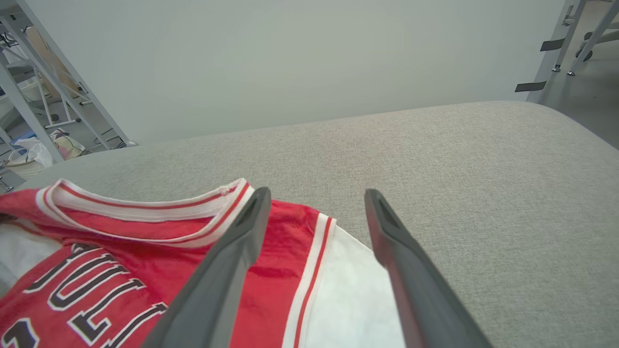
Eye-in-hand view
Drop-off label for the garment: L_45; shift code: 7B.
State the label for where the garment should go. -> The garment should go to L_45.
Judging from the image, how far is point 569,143 from the jersey seen at 145,252? Answer in m. Answer in JSON. -> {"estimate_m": 0.503}
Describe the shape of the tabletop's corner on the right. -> The corner is rounded.
What's farther from the viewpoint: point 569,143 or point 137,297? Answer in JSON. -> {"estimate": "point 569,143"}
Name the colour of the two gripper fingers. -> Dark grey
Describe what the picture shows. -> A gripper reaches over a speckled table where a red and white sports jersey lies, with a pale panel and metal frames in the background.
